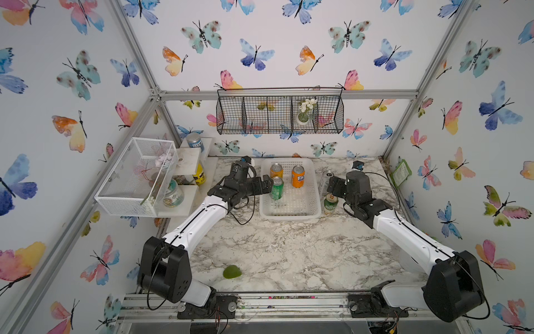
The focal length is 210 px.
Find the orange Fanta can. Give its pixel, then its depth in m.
(298, 171), 1.016 m
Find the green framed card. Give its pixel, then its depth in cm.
(403, 171), 110.3 cm
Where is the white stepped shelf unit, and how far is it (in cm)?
(204, 157), 102.1 cm
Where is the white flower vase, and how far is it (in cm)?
(307, 107), 90.9 cm
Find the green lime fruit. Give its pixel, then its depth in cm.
(234, 270), 82.1 cm
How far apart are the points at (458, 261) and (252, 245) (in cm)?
68.1
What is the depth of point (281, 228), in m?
0.95
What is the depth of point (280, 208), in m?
1.01
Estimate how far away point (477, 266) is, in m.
0.42
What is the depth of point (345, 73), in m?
0.92
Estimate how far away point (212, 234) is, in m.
0.94
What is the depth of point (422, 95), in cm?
94.1
